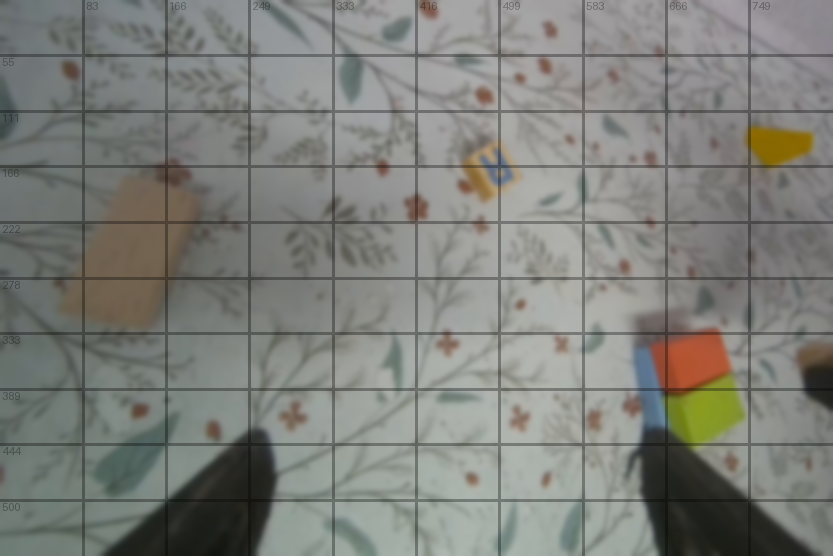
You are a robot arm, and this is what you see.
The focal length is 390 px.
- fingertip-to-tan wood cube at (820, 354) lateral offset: Right by 22 cm.
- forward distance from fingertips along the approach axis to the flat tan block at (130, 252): 9 cm.
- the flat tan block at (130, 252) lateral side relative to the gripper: Left.
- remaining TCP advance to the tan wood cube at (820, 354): 11 cm.
